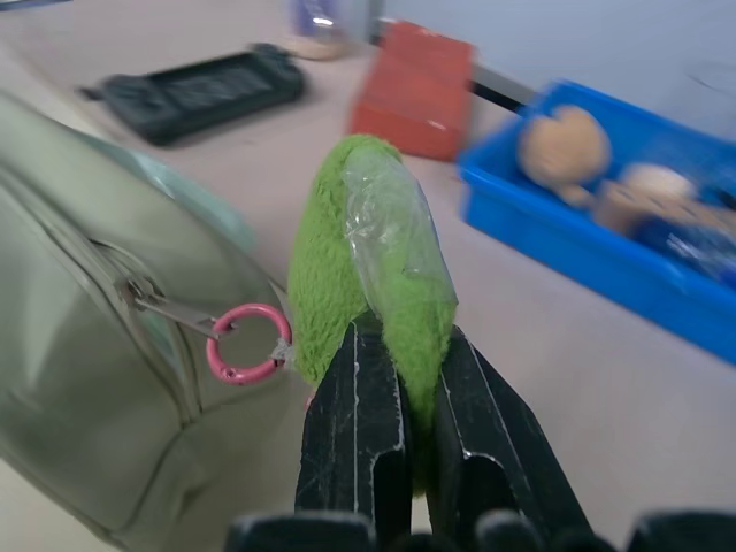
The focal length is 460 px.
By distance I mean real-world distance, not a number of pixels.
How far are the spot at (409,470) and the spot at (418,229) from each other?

4.3cm

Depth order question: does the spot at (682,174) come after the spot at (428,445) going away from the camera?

Yes

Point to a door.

There isn't a door in this view.

